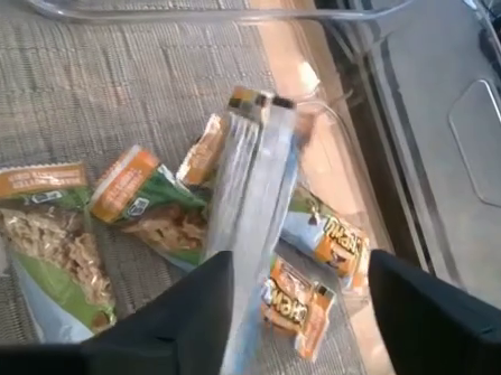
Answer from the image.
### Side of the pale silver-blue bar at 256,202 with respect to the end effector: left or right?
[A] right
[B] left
B

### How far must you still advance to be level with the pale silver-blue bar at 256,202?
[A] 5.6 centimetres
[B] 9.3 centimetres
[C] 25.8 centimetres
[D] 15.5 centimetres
A

